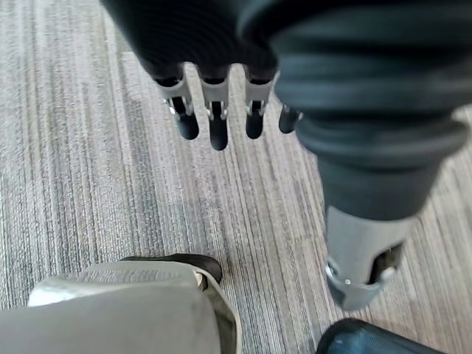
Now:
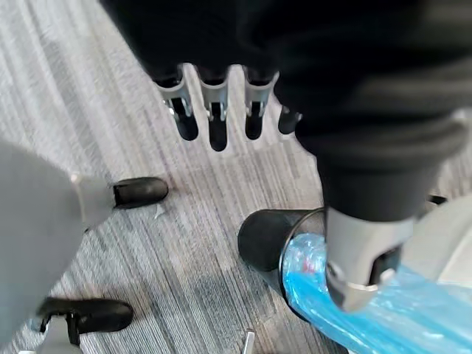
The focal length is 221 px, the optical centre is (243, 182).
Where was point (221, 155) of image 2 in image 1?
[289, 235]
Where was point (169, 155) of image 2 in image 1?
[231, 229]
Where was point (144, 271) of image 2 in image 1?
out of view
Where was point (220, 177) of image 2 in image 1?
[285, 262]
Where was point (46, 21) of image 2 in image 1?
[134, 81]
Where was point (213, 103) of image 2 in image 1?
on the gripper
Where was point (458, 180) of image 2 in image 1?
out of view
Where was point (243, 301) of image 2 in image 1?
out of view
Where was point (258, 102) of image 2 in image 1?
on the gripper
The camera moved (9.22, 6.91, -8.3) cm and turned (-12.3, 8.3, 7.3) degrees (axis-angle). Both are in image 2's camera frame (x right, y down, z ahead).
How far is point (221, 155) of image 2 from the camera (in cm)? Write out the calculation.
In image 1: (289, 235)
Lens distortion: small
Without the rotation = (289, 235) rotated by (12.3, -8.3, -7.3) degrees = (259, 182)
Parallax in x = 259 - 221 = 38 px
Pixels from centre = 259 - 243 = 16 px
Depth = (focal length × move right - pixels from centre × move ahead) / parallax = (221 × 9.22 - 16 × (-8.3)) / 38 = (2037.62 - (-132.8)) / 38 = 2170.42 / 38 = 57.1 cm
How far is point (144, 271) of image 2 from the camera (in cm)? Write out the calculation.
In image 1: out of view, so can't triangulate
Depth by eye ≈ 50.8 cm
